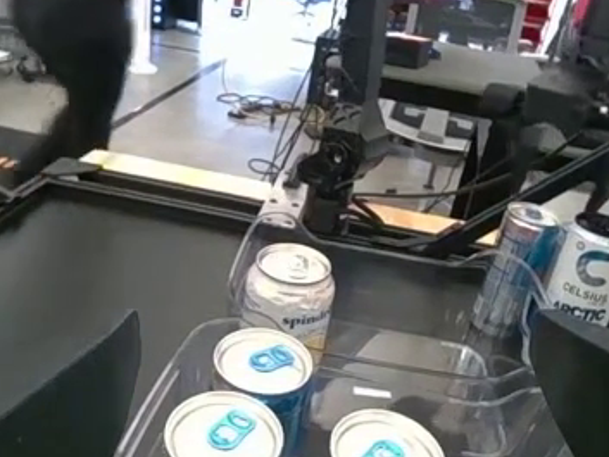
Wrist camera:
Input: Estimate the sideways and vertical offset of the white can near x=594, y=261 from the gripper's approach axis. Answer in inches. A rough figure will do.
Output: It's 9 inches right and 5 inches down.
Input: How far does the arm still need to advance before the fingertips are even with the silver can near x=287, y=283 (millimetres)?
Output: Close to 261 millimetres.
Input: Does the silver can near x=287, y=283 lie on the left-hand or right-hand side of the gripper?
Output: Confirmed: left.
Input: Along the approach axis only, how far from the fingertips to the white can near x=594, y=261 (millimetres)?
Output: Looks like 334 millimetres.
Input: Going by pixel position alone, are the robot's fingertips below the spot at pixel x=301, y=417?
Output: No.
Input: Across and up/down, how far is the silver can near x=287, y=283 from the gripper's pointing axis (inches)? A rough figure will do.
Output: Go 1 inch left and 4 inches down.
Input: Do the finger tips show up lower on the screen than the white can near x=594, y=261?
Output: Yes.
